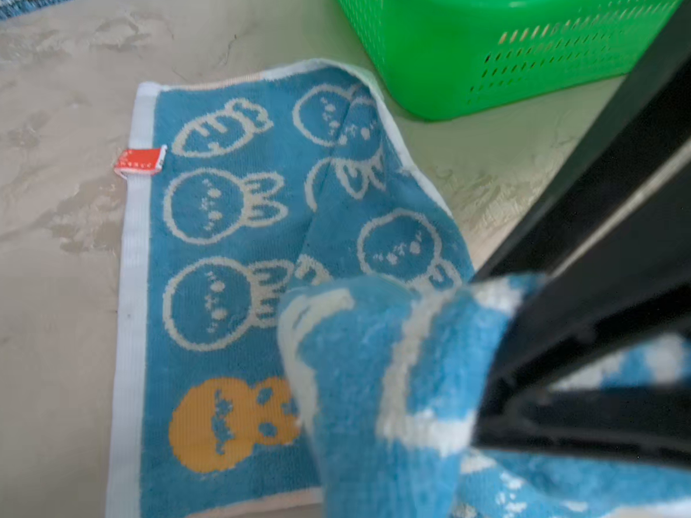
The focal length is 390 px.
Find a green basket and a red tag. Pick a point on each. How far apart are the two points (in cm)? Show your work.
Green basket: at (463, 51), depth ≈ 21.8 cm
Red tag: at (136, 161), depth ≈ 24.3 cm
Offset across the image ≈ 20.3 cm
Depth offset = 24.3 - 21.8 = 2.5 cm
Straight-line distance = sqrt(offset across the image^2 + depth offset^2) = sqrt(20.3^2 + 2.5^2) = 20.5 cm
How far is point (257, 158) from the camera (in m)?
0.253
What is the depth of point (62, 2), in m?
0.334
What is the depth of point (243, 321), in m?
0.204
